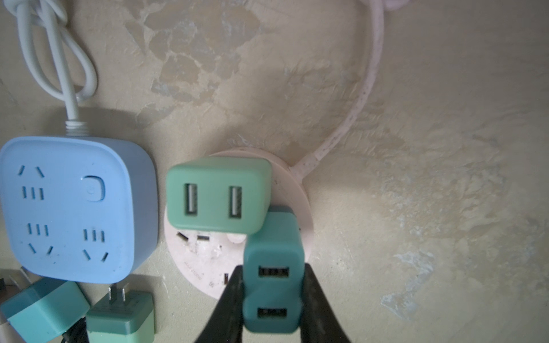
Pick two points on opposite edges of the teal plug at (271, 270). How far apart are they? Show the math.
Physical size: about 2.5 cm
Edge pixels: (243, 270), (304, 270)
Size in pixels = 304 - 243 = 61 px
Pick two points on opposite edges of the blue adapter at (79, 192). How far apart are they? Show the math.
Physical size: about 9.8 cm
Edge pixels: (79, 137), (79, 281)
Size in pixels = 281 - 137 = 144 px
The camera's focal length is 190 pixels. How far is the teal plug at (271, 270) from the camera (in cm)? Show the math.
Distance from the camera = focal length * physical size / size in pixels = 190 * 2.5 / 61 = 7.8 cm
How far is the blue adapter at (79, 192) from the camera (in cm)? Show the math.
Distance from the camera = focal length * physical size / size in pixels = 190 * 9.8 / 144 = 12.9 cm
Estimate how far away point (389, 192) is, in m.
0.145
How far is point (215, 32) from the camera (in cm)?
13.7
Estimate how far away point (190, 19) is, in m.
0.136
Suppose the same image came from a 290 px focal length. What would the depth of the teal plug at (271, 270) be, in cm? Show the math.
Distance from the camera = focal length * physical size / size in pixels = 290 * 2.5 / 61 = 11.9 cm
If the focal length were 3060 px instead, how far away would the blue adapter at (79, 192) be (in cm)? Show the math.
Distance from the camera = focal length * physical size / size in pixels = 3060 * 9.8 / 144 = 208.3 cm
